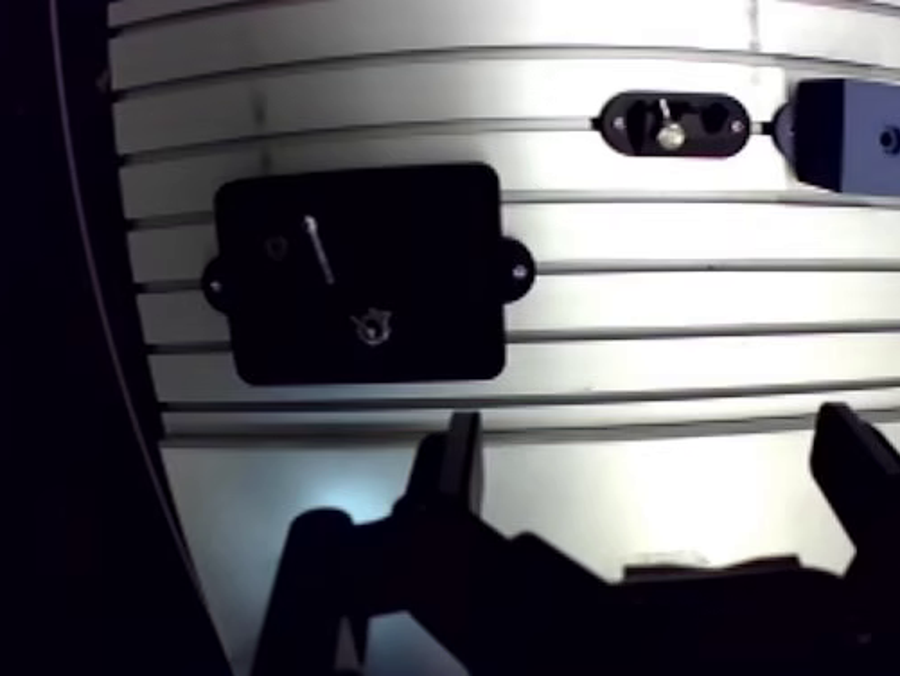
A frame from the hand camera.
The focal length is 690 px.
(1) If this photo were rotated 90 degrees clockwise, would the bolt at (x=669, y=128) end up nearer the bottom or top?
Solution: bottom
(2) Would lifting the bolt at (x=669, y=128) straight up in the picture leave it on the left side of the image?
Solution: no
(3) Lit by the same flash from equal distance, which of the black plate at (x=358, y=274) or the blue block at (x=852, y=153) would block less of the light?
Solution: the blue block
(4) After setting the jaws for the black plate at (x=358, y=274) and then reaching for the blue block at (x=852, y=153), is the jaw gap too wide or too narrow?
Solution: too wide
